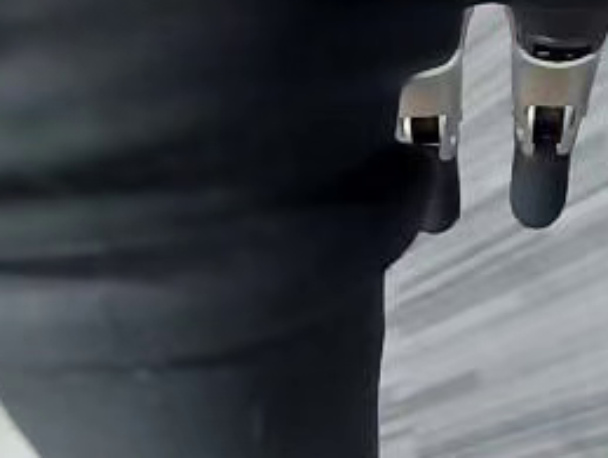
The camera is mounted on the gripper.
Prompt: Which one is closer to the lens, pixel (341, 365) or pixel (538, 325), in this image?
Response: Going with pixel (341, 365).

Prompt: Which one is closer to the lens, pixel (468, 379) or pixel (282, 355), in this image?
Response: Going with pixel (282, 355).

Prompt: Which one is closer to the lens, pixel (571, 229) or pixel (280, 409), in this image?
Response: Going with pixel (280, 409).

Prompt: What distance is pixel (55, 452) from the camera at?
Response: Pixel (55, 452) sits about 6.9 centimeters away.

